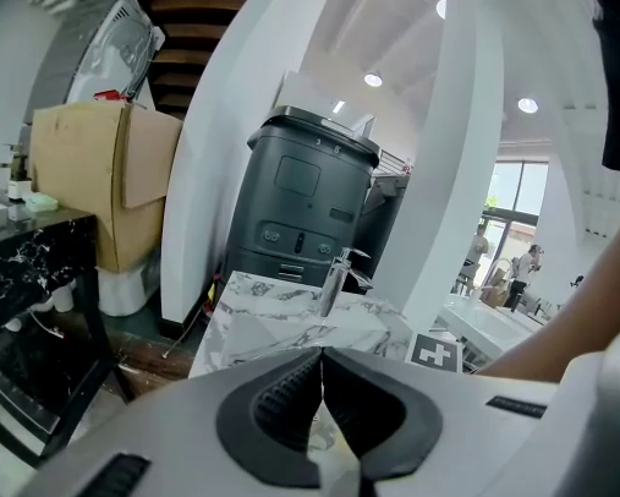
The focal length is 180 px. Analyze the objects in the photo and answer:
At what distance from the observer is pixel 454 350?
0.157m

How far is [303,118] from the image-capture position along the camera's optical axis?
0.572 meters

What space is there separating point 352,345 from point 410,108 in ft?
13.388

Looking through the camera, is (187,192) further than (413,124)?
No

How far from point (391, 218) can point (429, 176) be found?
407 mm

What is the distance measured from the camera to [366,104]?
2660mm

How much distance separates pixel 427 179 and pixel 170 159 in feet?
2.902

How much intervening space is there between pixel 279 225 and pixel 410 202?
1.699 ft

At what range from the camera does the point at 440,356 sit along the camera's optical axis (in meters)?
0.154

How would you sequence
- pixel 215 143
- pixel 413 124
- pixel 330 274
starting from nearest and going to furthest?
pixel 330 274 < pixel 215 143 < pixel 413 124

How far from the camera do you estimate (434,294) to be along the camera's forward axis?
56.5 centimetres

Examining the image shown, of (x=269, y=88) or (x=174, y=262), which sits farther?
(x=269, y=88)

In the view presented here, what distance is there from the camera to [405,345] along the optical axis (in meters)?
0.380

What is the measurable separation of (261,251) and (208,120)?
50.3 cm

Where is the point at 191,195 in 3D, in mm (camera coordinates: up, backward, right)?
(182, -560, -401)

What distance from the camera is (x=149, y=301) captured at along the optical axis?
80.9 cm

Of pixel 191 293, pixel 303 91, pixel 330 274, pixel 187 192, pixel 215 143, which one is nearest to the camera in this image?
pixel 330 274

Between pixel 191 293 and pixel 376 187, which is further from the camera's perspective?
pixel 376 187

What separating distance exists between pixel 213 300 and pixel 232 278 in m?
0.527

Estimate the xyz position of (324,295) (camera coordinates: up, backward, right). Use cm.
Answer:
(-10.7, -40.8, 3.3)

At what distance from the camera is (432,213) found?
20.96 inches

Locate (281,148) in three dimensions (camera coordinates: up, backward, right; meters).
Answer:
(0.371, -0.642, -0.106)

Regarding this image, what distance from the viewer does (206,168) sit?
612 mm
